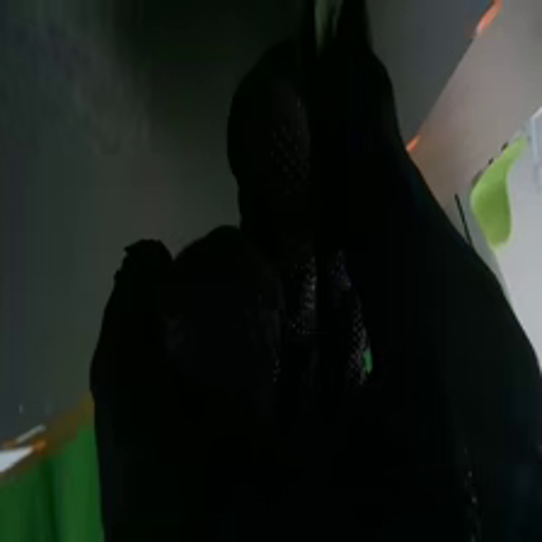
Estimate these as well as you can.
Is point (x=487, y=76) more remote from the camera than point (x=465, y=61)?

Yes.

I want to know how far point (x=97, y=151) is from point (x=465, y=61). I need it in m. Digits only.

0.222

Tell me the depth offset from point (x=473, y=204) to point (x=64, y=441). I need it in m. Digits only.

-2.088

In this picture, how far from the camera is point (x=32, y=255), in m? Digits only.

0.127

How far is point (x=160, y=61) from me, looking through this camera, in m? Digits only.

0.093

